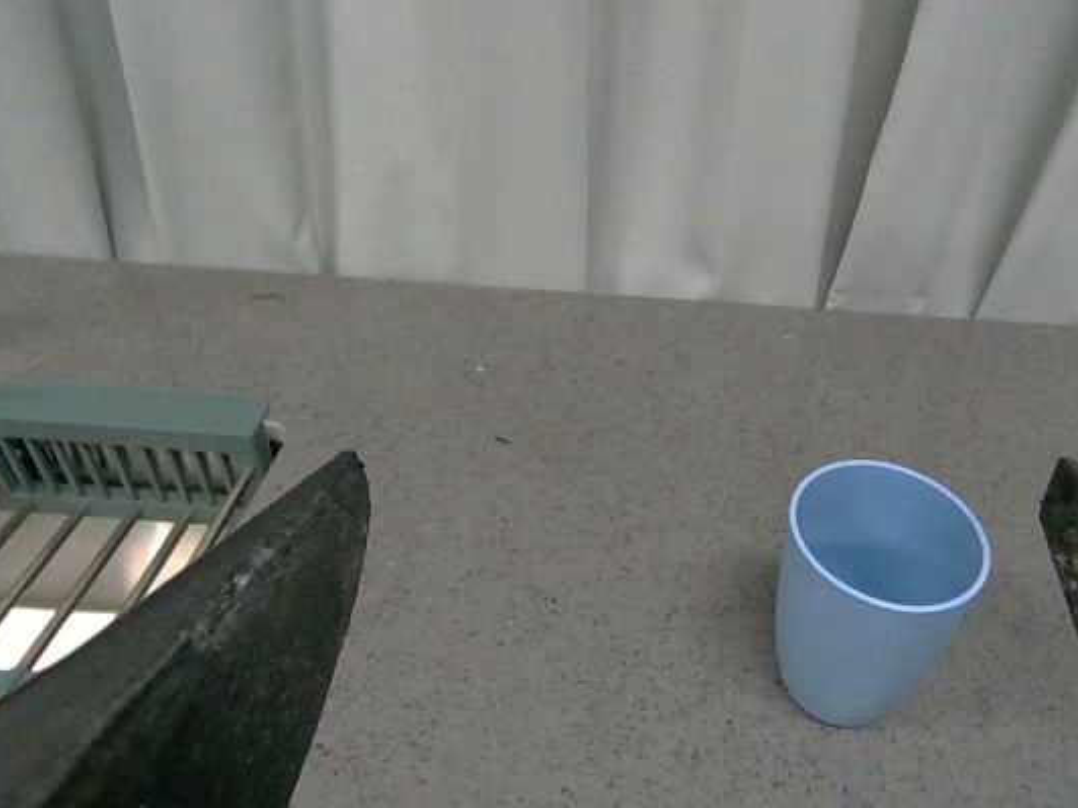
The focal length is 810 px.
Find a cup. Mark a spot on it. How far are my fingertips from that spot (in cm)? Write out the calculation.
Where the fingertips would meet: pixel (695, 505), depth ~ 10.2 cm
Cup: pixel (884, 563), depth ~ 37.3 cm
Forward = object depth - fingertip depth = 37.3 - 10.2 = 27.1 cm
Right of the fingertips ~ 11.1 cm
Down from the fingertips ~ 8.5 cm
Straight-line distance = sqrt(forward**2 + right**2 + down**2) = sqrt(27.1**2 + 11.1**2 + 8.5**2) = 30.5 cm
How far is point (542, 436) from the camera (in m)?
0.511
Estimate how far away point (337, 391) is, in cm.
53.7
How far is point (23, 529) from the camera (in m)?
0.477
